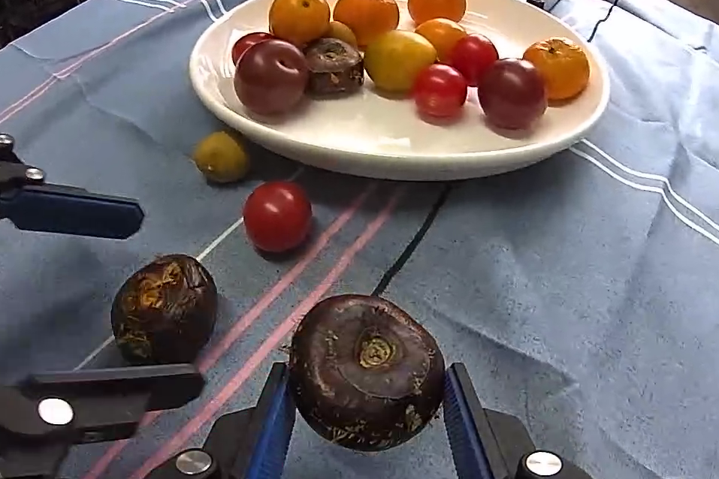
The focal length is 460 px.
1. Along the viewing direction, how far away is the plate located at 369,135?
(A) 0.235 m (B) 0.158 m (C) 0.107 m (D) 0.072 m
A
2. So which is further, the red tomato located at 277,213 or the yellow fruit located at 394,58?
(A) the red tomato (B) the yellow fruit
B
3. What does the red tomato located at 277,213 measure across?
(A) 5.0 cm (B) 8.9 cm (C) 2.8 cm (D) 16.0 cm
C
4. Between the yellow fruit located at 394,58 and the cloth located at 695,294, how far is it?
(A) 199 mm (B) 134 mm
A
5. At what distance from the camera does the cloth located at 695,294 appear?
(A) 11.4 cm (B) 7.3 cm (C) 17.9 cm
C
